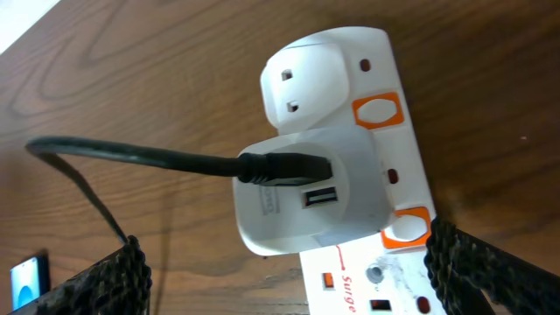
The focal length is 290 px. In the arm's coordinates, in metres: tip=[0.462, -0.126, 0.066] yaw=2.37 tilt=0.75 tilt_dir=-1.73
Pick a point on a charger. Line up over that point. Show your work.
Charger: at (296, 219)
Spot straight below the gripper: (299, 252)
Error right in the picture ≈ 0.000 m
Error up in the picture ≈ 0.013 m
Picture right, in the arm's axes = (cos(yaw), sin(yaw)) = (cos(2.37), sin(2.37)) = (-0.717, 0.697)
Picture up, in the arm's axes = (-sin(yaw), cos(yaw)) = (-0.697, -0.717)
Move = error right * picture right + error up * picture up = 0.000 * (-0.717, 0.697) + 0.013 * (-0.697, -0.717) = (-0.009, -0.009) m
Target = tip + move = (0.462, -0.126) + (-0.009, -0.009) = (0.453, -0.135) m
Length of the move = sqrt((-0.009)^2 + (-0.009)^2) = 0.013 m
Lined up to begin with (within 0.02 m)? 0.013 < 0.02, so yes
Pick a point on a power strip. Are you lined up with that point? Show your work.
Power strip: at (331, 86)
Spot straight below the gripper: (299, 252)
Error right in the picture ≈ 0.007 m
Error up in the picture ≈ 0.076 m
Picture right, in the arm's axes = (cos(yaw), sin(yaw)) = (cos(2.37), sin(2.37)) = (-0.717, 0.697)
Picture up, in the arm's axes = (-sin(yaw), cos(yaw)) = (-0.697, -0.717)
Move = error right * picture right + error up * picture up = 0.007 * (-0.717, 0.697) + 0.076 * (-0.697, -0.717) = (-0.058, -0.050) m
Target = tip + move = (0.462, -0.126) + (-0.058, -0.050) = (0.404, -0.176) m
Length of the move = sqrt((-0.058)^2 + (-0.050)^2) = 0.077 m
Lined up (within 0.02 m)? 0.077 >= 0.02, so no
